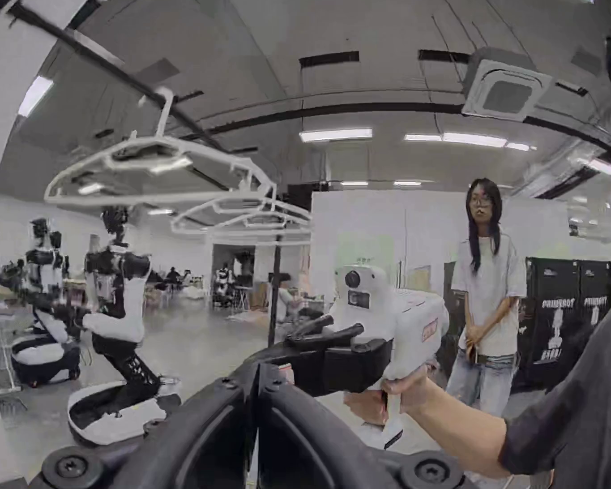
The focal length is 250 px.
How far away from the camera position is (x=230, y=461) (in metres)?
0.064

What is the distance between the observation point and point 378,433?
0.243 metres

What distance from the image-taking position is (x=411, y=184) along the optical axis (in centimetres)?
538.1

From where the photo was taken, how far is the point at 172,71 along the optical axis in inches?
135.43

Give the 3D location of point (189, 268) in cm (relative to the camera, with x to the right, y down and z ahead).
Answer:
(-288.6, 58.0, 585.4)

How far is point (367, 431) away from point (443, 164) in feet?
18.777

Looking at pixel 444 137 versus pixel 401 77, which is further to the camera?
pixel 444 137

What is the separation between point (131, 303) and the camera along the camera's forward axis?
99.6 centimetres

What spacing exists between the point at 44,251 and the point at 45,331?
32.29 inches

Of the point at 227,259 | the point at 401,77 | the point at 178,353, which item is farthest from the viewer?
the point at 227,259

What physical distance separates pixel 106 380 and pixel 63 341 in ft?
1.965

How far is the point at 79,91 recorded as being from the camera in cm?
274.4

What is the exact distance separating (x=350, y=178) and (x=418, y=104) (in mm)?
2626

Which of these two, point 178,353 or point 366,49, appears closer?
point 178,353

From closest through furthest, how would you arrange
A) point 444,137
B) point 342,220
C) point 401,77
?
point 401,77
point 444,137
point 342,220

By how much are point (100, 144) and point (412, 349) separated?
646.9cm

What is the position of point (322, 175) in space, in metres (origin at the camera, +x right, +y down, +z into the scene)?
(0.451, -1.648, 6.014)

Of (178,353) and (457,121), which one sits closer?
(178,353)

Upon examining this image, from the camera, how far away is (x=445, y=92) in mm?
3450

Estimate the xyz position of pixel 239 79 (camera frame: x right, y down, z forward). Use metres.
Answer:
(-1.050, -2.982, 3.846)

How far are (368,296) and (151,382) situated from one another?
1570 mm

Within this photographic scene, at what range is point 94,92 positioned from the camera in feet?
9.692

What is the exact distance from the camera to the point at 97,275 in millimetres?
1060
